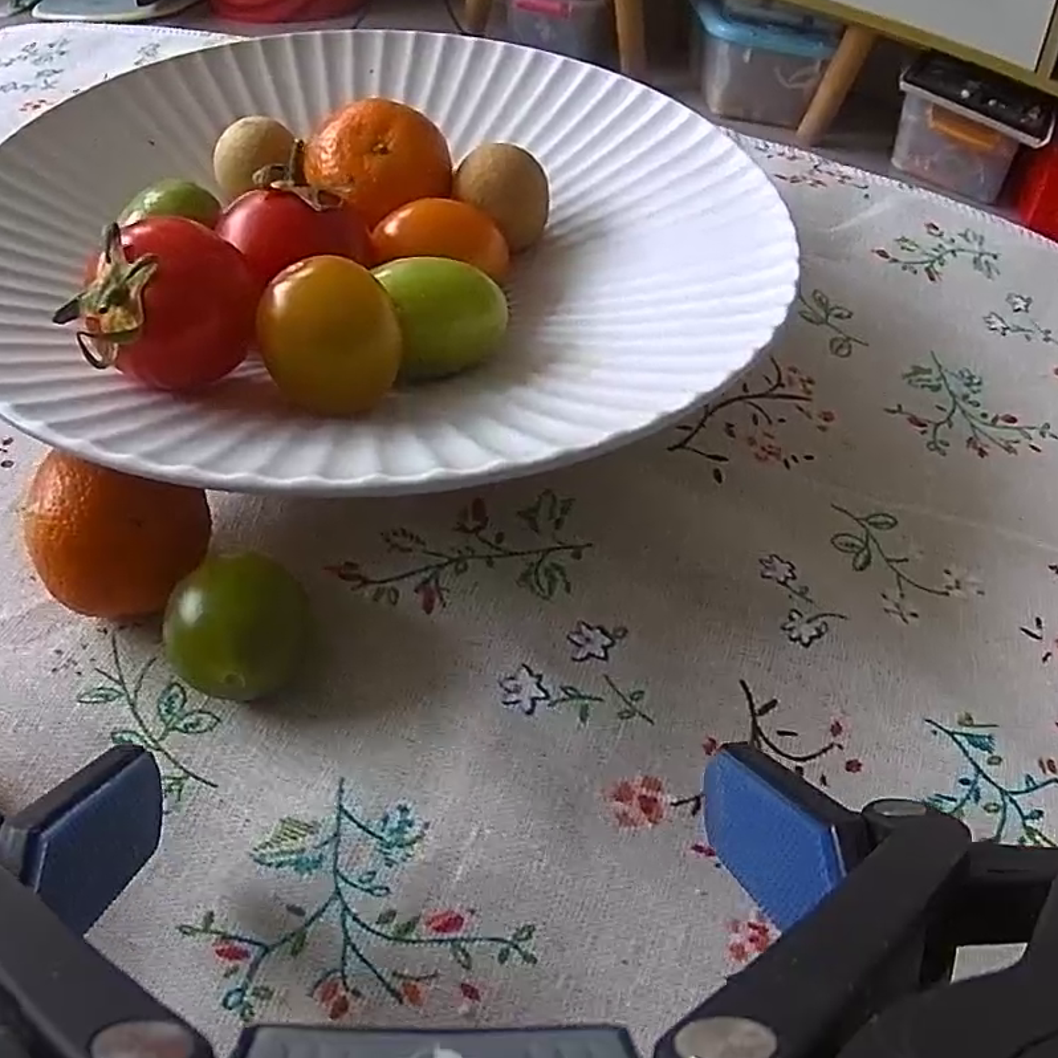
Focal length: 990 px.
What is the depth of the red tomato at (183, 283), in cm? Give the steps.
Actual size ~ 3.2 cm
Endpoints: (126, 373), (214, 235)
Size in pixels = sqrt((214 - 126)**2 + (373 - 235)**2) = 164 px
Depth = focal length * actual size / size in pixels = 990 * 3.2 / 164 = 19.3 cm
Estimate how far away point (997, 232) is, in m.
0.304
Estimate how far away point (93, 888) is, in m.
0.104
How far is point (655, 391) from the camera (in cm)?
18.2
